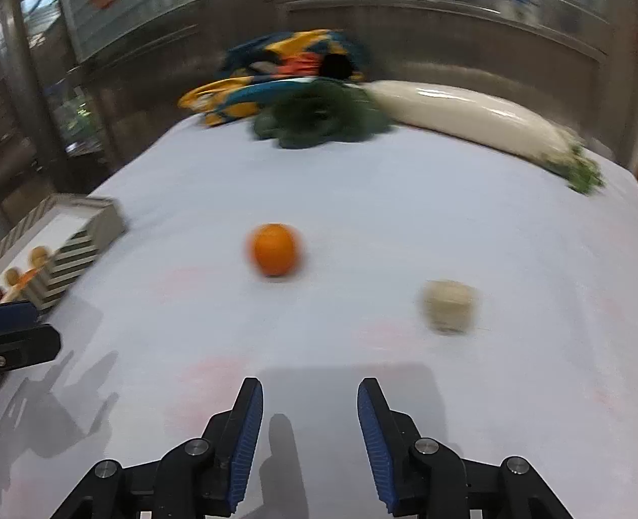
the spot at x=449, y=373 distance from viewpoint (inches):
5.5
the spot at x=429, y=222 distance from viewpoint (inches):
9.1
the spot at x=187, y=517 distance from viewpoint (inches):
1.7
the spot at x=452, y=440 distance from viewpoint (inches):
4.5
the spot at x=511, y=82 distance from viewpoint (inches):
16.9
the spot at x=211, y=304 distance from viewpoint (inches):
7.4
